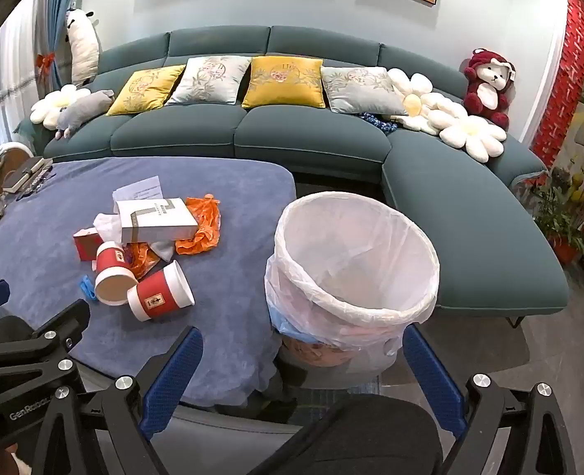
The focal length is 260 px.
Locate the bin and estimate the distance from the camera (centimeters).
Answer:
(356, 269), 50.8 centimeters

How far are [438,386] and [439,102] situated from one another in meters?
1.71

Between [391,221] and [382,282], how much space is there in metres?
0.12

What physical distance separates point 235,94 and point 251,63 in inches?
10.89

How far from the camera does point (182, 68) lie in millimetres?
1275

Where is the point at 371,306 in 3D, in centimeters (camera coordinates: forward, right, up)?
(48.0, 15.8, -13.6)

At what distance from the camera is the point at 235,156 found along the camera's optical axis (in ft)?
3.70

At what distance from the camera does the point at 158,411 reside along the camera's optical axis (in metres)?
0.06

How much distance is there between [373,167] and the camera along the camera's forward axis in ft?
3.62

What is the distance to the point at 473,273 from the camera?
0.55 metres

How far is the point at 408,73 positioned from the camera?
131.7 cm

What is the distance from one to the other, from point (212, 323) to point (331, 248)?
27.5 centimetres

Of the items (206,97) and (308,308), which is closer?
(308,308)

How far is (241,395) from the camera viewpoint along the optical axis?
0.924 feet

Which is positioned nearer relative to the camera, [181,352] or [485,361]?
[181,352]

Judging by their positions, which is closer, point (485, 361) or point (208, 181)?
point (208, 181)

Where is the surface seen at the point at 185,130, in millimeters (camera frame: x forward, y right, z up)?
(1057, -499, 507)

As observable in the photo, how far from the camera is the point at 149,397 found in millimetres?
61
